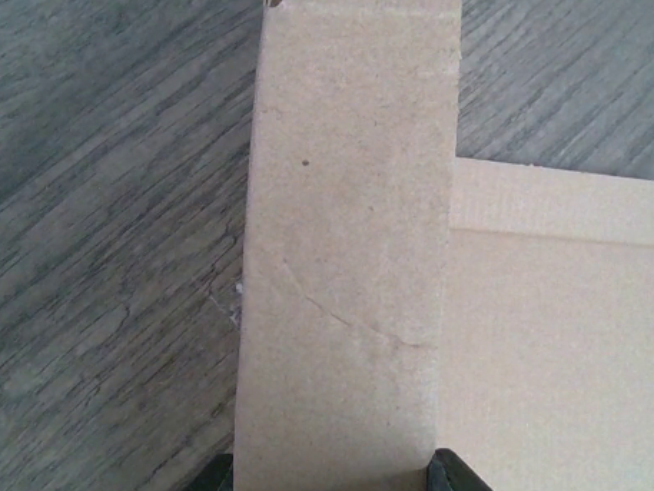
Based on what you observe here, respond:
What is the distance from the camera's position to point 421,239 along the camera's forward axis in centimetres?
8.1

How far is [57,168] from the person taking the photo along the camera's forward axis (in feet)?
0.643

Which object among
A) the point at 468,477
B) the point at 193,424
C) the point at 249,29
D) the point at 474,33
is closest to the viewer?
the point at 468,477

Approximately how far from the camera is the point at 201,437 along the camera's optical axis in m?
0.193

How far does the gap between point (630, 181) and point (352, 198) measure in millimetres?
211

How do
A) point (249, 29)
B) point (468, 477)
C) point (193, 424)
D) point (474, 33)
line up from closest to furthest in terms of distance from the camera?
1. point (468, 477)
2. point (193, 424)
3. point (249, 29)
4. point (474, 33)

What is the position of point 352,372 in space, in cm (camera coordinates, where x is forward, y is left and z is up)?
(7.9, -0.4, -1.8)

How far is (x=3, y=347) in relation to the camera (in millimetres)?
183

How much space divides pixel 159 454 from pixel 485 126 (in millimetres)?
179

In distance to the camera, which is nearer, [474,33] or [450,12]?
[450,12]

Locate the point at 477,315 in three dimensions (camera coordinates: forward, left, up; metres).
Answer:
(0.220, -0.059, -0.028)

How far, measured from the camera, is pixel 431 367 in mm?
80

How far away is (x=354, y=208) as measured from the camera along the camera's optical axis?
8.1 cm

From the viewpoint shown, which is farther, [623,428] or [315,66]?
[623,428]

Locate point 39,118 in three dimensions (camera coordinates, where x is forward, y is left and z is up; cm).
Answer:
(19.7, 10.0, 4.4)

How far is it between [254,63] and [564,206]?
139 millimetres

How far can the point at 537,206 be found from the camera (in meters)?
0.233

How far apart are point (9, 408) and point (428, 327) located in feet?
0.531

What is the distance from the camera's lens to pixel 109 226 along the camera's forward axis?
19.7 cm

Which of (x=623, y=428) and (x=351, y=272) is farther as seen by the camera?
(x=623, y=428)

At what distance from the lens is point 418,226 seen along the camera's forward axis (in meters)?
0.081

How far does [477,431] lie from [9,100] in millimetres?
208

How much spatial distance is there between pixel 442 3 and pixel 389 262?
3.8 cm
